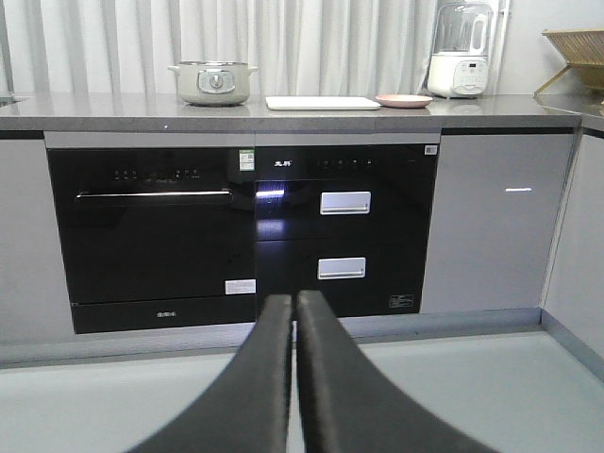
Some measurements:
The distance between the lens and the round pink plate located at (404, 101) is 1.57 meters.
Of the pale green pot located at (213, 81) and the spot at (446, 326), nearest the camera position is the pale green pot located at (213, 81).
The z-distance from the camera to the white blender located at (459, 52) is 1.88 meters.
